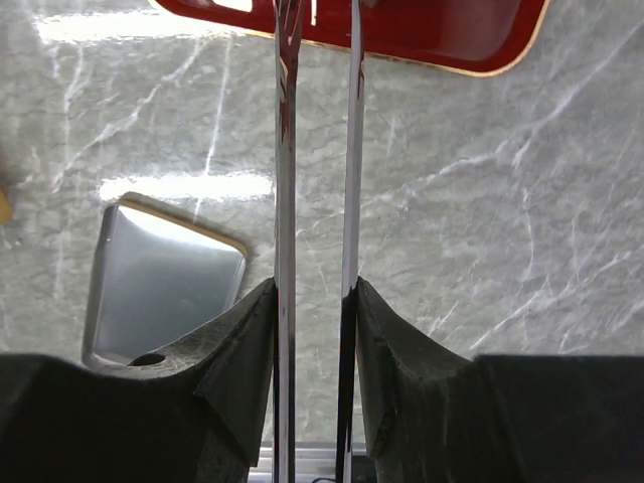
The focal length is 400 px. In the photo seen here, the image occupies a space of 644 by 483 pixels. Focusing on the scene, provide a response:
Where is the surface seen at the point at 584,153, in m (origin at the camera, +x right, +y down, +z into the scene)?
(0.185, -0.062, 0.285)

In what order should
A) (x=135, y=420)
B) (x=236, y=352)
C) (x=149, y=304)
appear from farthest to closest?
(x=149, y=304) > (x=236, y=352) > (x=135, y=420)

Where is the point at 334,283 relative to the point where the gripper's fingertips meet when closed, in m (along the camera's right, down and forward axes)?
(0.010, 0.019, 0.194)

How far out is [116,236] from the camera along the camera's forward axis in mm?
329

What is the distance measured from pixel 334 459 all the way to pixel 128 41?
1.463 ft

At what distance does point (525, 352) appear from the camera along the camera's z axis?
37.2 centimetres

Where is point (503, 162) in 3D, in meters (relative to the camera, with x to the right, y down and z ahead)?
(0.128, -0.057, 0.290)

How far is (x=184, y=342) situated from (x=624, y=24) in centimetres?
31.3

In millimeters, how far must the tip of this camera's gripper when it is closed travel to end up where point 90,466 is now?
110

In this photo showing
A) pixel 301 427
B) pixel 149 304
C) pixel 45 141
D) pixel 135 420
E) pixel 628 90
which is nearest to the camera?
pixel 135 420

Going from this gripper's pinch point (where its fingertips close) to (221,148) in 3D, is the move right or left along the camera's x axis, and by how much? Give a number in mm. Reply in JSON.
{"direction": "left", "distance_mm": 74}

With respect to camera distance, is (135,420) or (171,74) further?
(171,74)

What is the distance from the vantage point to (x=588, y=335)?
36.0 cm

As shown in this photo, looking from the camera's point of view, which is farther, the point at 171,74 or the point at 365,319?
the point at 171,74

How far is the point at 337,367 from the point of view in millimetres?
388

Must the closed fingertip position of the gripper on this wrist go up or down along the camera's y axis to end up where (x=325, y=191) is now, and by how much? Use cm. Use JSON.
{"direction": "up", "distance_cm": 5.5}

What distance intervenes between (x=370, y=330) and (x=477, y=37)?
0.231 m

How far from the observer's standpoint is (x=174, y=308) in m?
0.362

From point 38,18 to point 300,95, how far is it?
0.177 metres

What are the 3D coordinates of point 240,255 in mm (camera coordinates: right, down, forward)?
(-74, 13, 333)

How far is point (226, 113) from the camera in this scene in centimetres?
28.1

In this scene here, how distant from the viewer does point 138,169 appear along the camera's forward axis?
303mm

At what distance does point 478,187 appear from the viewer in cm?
29.9

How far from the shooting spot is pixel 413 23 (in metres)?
0.247

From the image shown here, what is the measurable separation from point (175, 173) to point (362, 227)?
151 millimetres

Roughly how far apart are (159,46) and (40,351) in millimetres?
328

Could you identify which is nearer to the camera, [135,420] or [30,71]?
[135,420]
